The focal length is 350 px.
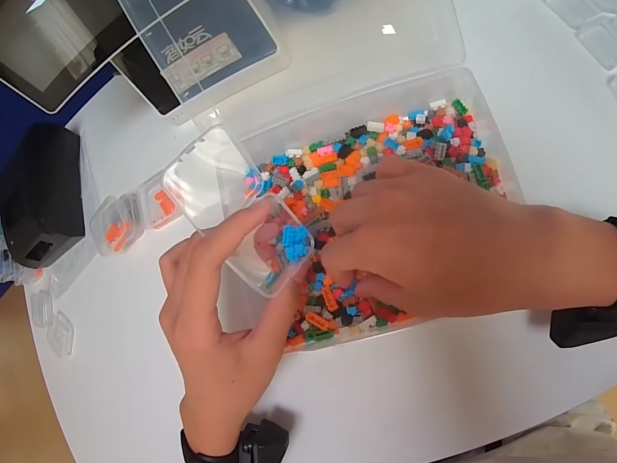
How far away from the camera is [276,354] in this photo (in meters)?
0.228

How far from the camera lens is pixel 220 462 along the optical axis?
0.774 feet

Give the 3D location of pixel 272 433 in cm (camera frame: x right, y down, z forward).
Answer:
(-3.6, 17.4, 26.9)

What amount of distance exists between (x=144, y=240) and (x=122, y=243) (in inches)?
1.17

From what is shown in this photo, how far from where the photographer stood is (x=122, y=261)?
1.294 feet

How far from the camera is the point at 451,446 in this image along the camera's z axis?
255 mm

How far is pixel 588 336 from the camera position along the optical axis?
17.8 cm

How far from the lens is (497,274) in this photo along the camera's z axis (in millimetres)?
163

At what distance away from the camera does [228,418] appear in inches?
9.03

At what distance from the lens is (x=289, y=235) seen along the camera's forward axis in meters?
0.245

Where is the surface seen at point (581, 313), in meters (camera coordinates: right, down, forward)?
(0.180, 0.050, 0.176)

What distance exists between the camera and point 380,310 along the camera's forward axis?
26.9cm

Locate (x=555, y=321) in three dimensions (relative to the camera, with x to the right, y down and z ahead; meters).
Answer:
(0.173, 0.060, 0.196)
